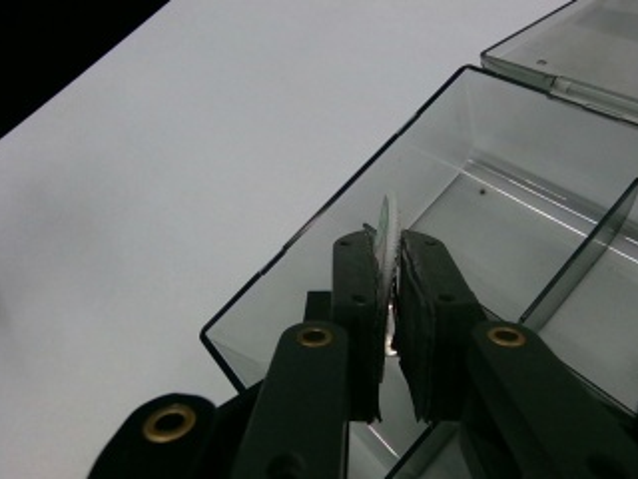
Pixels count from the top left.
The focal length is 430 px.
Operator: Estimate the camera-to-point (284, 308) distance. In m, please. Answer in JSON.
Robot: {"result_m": 0.142}
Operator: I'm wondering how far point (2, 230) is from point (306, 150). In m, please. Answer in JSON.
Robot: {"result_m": 0.211}
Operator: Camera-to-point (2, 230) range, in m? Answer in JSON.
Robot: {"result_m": 0.289}
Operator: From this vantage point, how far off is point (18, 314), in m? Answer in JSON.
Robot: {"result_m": 0.239}
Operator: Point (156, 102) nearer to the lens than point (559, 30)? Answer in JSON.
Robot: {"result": false}
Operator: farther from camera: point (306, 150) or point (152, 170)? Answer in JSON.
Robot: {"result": "point (152, 170)"}
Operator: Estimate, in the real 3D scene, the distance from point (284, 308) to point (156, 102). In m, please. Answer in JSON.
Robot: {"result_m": 0.219}
